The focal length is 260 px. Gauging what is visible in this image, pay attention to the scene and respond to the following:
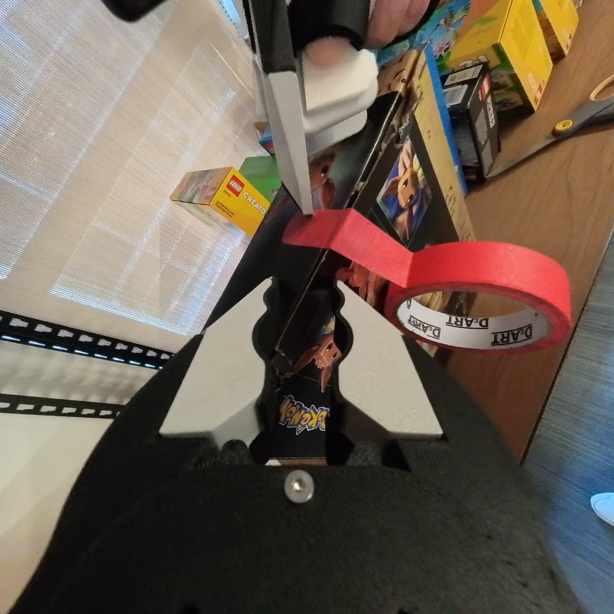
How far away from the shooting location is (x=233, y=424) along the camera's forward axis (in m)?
0.066

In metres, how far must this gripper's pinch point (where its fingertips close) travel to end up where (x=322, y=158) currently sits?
0.091

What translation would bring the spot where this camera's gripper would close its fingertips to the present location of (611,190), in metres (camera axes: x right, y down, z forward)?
(0.355, -0.121, 0.147)

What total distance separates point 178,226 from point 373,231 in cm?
52.4

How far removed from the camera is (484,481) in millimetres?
54

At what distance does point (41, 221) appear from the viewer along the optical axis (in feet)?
1.343

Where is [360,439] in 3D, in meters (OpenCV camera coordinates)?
(0.015, 0.036, 0.070)

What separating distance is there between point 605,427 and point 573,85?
125.2 cm

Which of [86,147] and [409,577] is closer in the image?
[409,577]

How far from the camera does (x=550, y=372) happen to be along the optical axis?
27.3 centimetres

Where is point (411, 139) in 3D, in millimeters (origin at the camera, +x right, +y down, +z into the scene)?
(69, -110, 169)

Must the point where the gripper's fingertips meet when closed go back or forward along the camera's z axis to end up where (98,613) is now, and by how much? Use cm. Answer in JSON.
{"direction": "back", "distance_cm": 11.6}

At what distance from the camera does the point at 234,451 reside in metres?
0.059

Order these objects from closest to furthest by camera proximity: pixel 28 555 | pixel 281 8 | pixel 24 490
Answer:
pixel 281 8, pixel 24 490, pixel 28 555

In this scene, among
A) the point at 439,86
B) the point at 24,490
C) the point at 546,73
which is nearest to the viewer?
the point at 439,86

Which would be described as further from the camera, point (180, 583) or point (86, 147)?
point (86, 147)

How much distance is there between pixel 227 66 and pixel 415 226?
23.77 inches

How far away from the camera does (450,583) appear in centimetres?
3.9

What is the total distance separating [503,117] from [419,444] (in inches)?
22.37

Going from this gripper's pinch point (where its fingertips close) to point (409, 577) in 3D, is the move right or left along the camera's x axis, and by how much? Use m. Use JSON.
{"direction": "right", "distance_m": 0.016}

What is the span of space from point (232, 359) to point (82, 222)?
53.4 cm

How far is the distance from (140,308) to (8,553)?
0.525m

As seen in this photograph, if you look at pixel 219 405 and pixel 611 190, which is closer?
pixel 219 405

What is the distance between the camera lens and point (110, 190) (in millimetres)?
457

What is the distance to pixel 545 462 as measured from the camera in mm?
1046

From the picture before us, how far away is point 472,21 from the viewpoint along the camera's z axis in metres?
0.288

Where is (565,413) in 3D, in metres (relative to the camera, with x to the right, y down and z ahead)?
(1.067, 0.440, 1.063)
